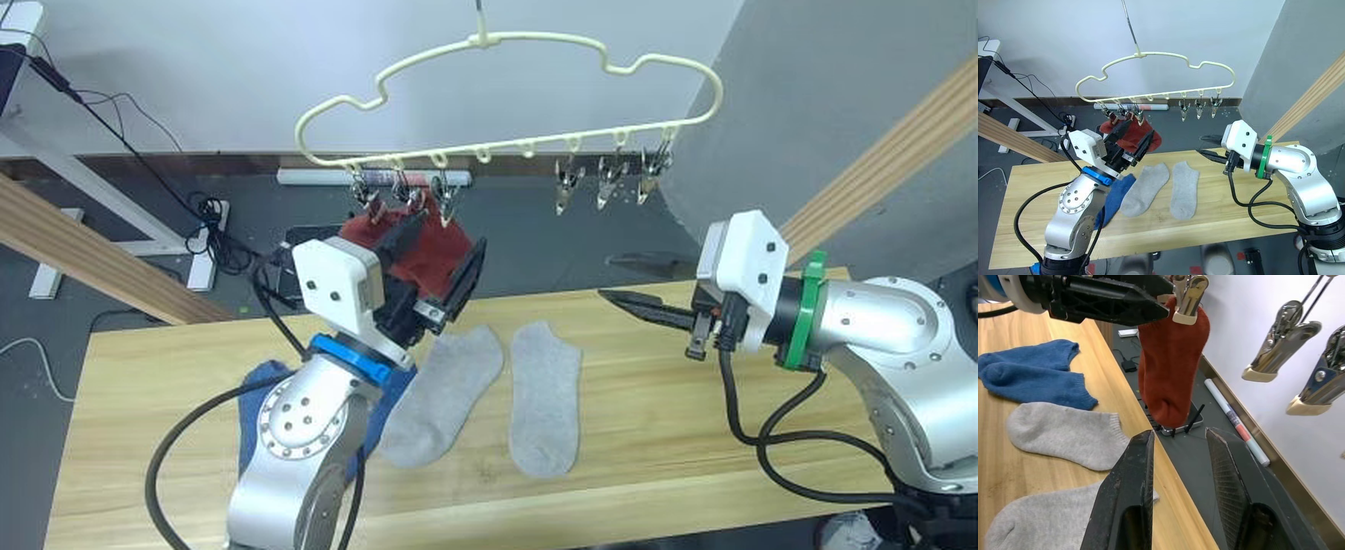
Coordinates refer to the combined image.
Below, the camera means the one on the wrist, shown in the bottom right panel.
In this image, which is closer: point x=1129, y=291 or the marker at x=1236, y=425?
point x=1129, y=291
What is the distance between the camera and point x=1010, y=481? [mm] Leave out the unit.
273
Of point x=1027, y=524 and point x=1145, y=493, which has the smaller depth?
point x=1145, y=493
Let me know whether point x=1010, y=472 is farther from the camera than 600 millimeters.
no
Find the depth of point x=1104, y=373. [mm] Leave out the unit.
431
